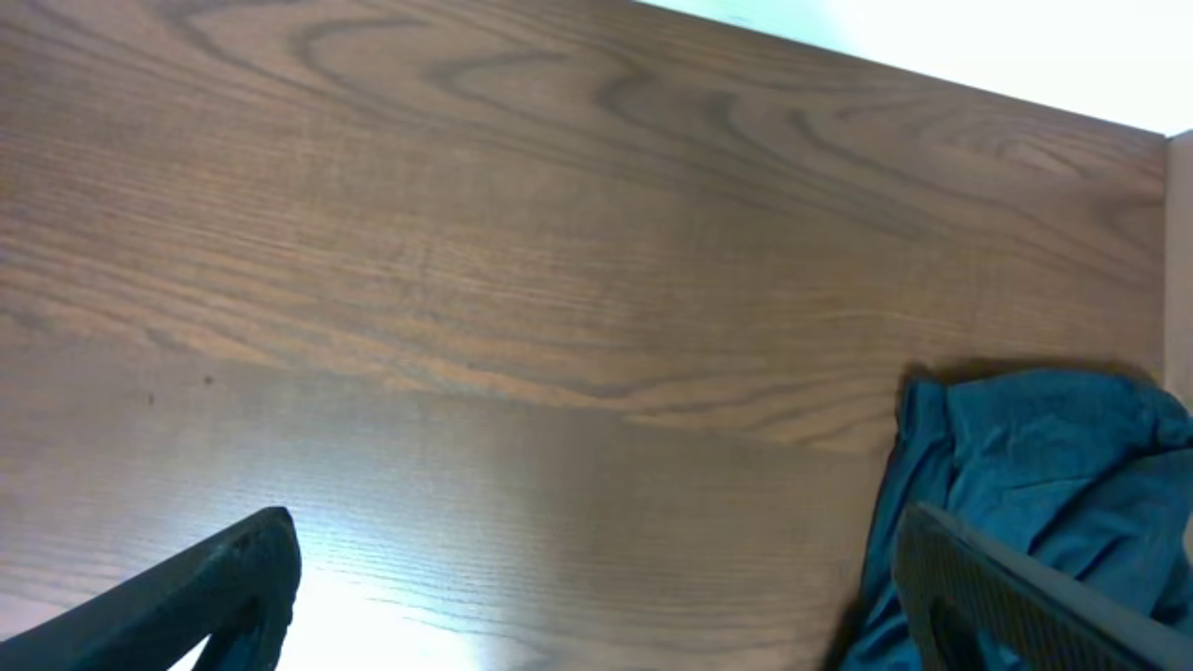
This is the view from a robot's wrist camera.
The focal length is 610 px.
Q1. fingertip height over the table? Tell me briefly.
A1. The drop is 368 millimetres.

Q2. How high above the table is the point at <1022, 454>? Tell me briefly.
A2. It's 35 millimetres up.

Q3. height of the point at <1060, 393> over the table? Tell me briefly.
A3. Its height is 29 millimetres.

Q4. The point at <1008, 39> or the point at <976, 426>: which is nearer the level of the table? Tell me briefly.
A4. It's the point at <976, 426>.

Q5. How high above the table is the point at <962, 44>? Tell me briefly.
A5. Its height is 45 millimetres.

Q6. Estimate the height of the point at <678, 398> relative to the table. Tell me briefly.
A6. Its height is 0 millimetres.

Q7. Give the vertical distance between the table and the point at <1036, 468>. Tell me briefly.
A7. It's 36 millimetres up.

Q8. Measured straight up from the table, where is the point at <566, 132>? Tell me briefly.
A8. It's 0 millimetres up.

